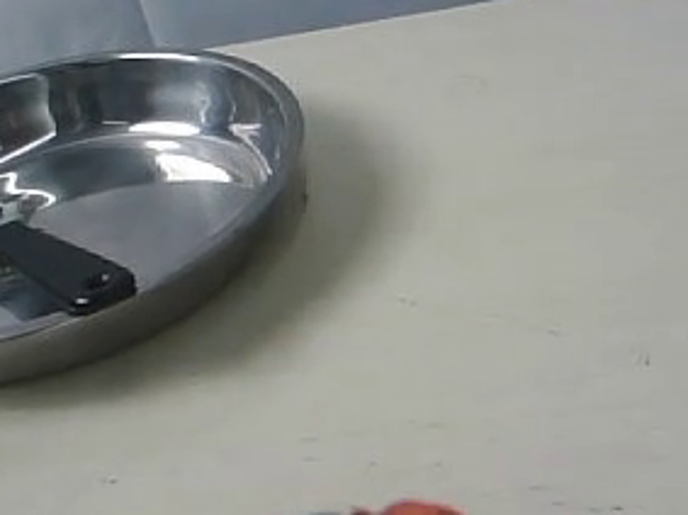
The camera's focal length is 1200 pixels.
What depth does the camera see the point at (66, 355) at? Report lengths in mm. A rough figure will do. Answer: 447
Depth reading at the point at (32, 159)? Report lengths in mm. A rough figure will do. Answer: 613
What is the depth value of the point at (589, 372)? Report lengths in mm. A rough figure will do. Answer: 402
